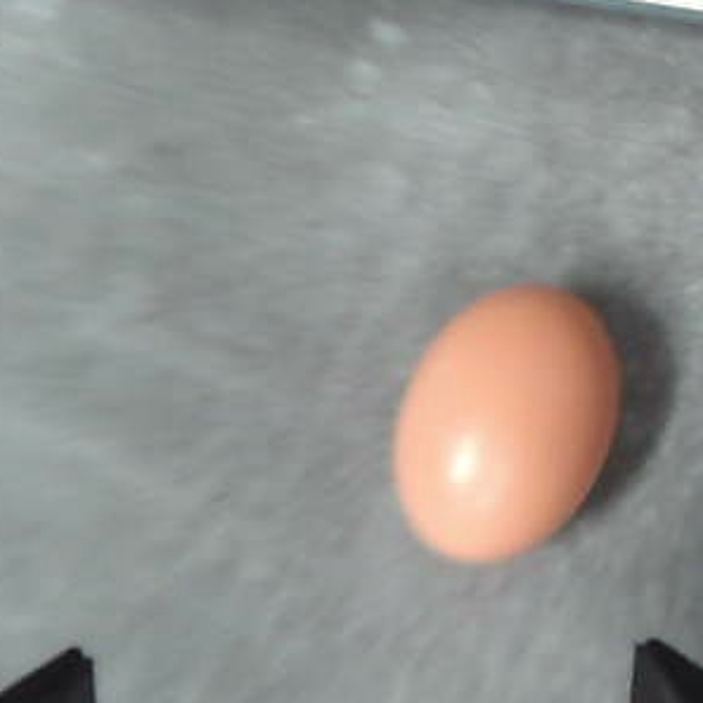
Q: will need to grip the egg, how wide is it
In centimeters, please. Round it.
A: 4 centimetres.
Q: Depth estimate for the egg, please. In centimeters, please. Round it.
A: 21 centimetres.
